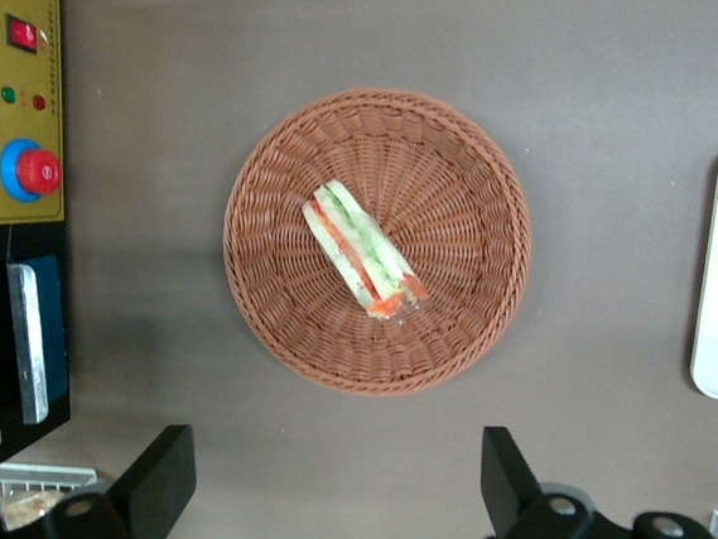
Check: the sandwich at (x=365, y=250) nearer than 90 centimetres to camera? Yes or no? Yes.
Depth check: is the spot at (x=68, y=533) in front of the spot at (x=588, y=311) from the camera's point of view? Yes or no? Yes.
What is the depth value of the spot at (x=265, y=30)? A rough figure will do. 49 centimetres.
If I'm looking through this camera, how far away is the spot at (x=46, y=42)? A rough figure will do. 48 centimetres.
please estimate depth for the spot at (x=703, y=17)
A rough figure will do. 44 centimetres.
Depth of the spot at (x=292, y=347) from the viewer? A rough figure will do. 50 centimetres.
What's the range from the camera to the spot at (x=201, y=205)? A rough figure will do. 53 centimetres.
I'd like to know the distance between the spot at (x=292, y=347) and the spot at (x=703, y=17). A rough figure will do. 50 centimetres.
